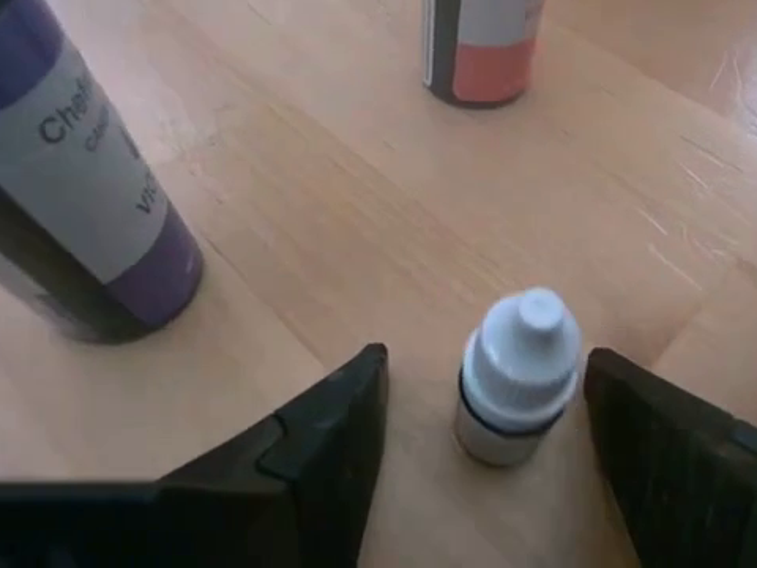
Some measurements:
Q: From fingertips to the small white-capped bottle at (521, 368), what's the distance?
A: I estimate 1.4 inches.
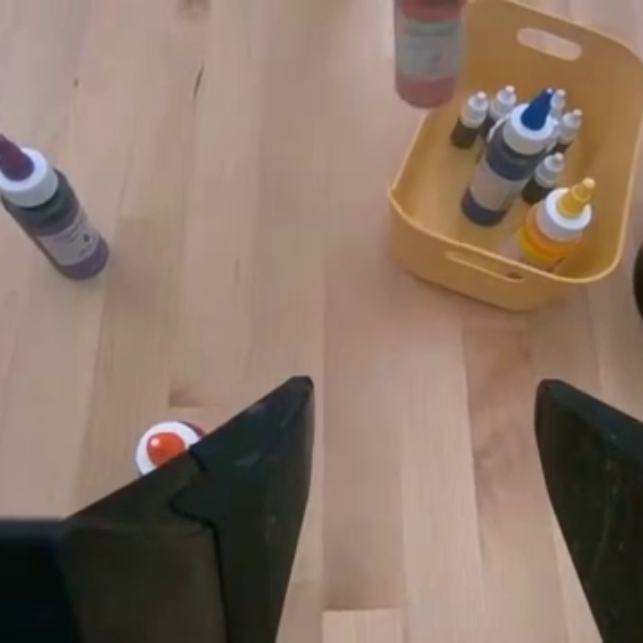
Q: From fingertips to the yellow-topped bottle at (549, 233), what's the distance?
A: I estimate 9.7 inches.
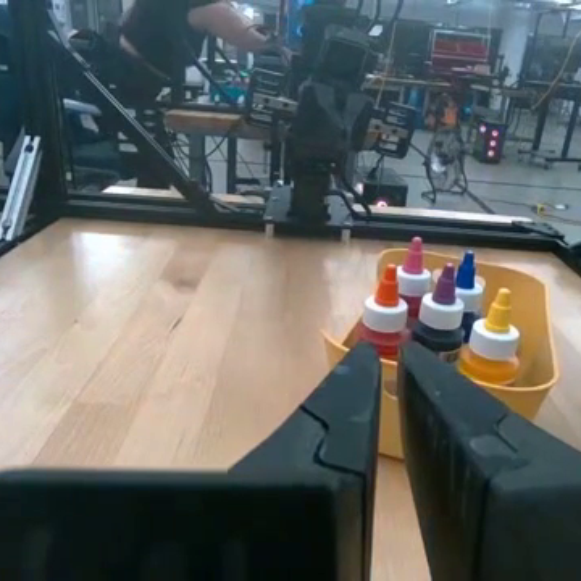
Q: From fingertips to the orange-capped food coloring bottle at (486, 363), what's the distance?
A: I estimate 8.3 inches.
